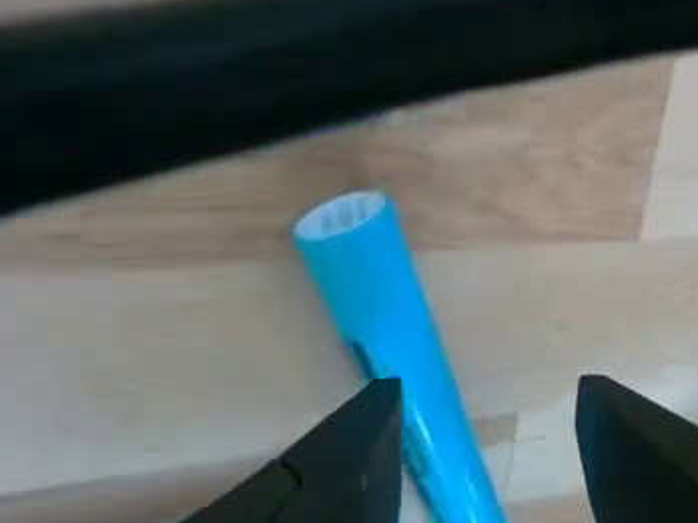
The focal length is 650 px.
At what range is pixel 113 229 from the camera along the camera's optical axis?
115 millimetres

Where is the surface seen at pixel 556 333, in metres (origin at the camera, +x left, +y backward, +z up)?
(-0.049, -0.148, -0.017)

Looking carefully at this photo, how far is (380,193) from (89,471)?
0.254 ft

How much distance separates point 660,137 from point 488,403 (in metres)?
0.07

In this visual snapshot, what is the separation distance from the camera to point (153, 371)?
0.13m

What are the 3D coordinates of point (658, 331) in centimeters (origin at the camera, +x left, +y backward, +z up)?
(-8.0, -15.7, -1.8)

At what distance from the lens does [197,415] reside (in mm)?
132

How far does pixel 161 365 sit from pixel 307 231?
1.54 inches

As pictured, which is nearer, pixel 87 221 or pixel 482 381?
pixel 87 221

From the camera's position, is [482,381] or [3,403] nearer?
[3,403]

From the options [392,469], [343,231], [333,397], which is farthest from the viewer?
[333,397]

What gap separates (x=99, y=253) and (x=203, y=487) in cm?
5.5

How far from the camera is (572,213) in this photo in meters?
0.14

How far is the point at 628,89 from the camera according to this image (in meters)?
0.13

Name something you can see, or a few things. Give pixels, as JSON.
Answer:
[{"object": "light-blue marker", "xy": [414, 405]}]

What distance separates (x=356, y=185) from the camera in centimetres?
12.3

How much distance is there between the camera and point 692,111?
13.6cm

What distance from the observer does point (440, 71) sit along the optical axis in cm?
11.9
